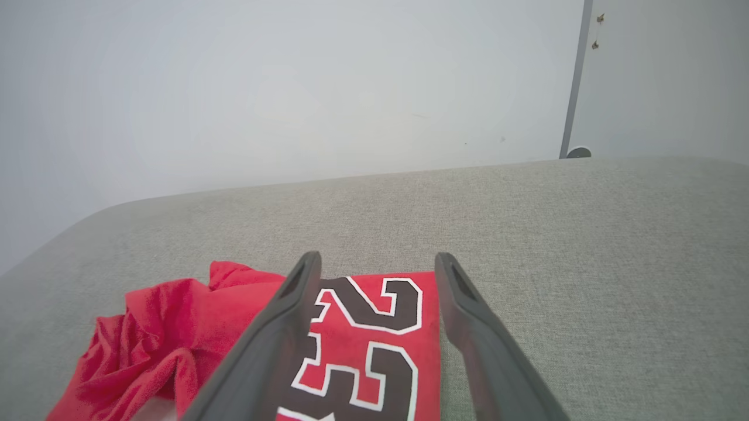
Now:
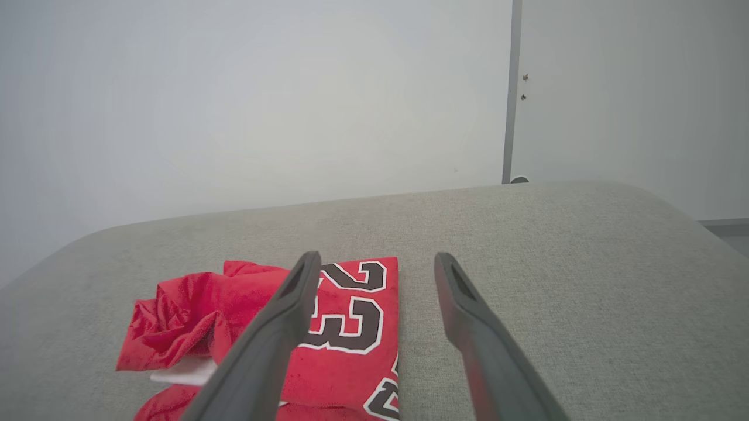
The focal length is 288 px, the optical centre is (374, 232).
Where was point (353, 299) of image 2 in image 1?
[372, 344]
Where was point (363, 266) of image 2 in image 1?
[387, 286]
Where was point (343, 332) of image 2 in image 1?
[355, 398]
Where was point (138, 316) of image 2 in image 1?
[97, 341]
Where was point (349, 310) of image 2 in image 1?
[366, 361]
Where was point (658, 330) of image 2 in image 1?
out of view
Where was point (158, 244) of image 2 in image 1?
[155, 228]
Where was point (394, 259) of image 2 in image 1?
[432, 275]
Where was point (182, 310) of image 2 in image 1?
[150, 334]
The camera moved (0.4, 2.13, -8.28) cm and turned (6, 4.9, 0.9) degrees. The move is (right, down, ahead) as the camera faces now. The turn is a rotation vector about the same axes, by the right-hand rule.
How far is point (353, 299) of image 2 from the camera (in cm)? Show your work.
Same point in image 1: (372, 344)
Lens distortion: small
Corrected for the turn = (372, 344) rotated by (-6, -4.9, -0.9) degrees = (349, 381)
Parallax in y = 381 - 299 = 82 px
Pixels from centre = 381 - 232 = 149 px
Depth = (focal length * move down - pixels from centre * move ahead) / parallax = (288 * 2.13 - 149 * (-8.28)) / 82 = (613.44 - (-1233.72)) / 82 = 1847.16 / 82 = 22.5 cm
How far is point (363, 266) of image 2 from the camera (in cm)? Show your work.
Same point in image 1: (387, 286)
Lens distortion: small
Corrected for the turn = (387, 286) rotated by (-6, -4.9, -0.9) degrees = (363, 318)
Parallax in y = 318 - 266 = 52 px
Pixels from centre = 318 - 232 = 86 px
Depth = (focal length * move down - pixels from centre * move ahead) / parallax = (288 * 2.13 - 86 * (-8.28)) / 52 = (613.44 - (-712.08)) / 52 = 1325.52 / 52 = 25.5 cm
